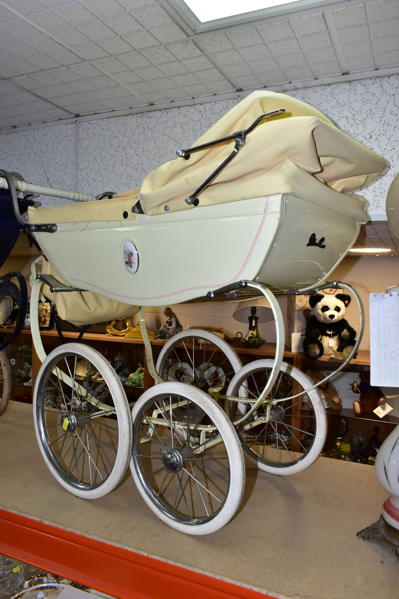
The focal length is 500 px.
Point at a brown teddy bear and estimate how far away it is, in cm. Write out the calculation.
Position in the image: (325, 389)
Edges: (314, 370), (337, 409)
Size in pixels = √((337 − 314)² + (409 − 370)²) = 45 px
True size ≈ 25.7 cm
Depth = focal length × true size / size in pixels = 500 × 25.7 / 45 = 285.6 cm
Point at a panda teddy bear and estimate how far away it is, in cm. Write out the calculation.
Position in the image: (328, 327)
Edges: (325, 353), (332, 295)
Size in pixels = √((332 − 325)² + (353 − 295)²) = 58 px
True size ≈ 32.6 cm
Depth = focal length × true size / size in pixels = 500 × 32.6 / 58 = 281.0 cm
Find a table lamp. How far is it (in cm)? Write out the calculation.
Position in the image: (253, 319)
Edges: (250, 348), (255, 299)
Size in pixels = √((255 − 250)² + (348 − 299)²) = 49 px
True size ≈ 28.6 cm
Depth = focal length × true size / size in pixels = 500 × 28.6 / 49 = 291.8 cm
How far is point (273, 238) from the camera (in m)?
1.420
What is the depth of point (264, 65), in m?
2.062
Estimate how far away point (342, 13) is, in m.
1.765
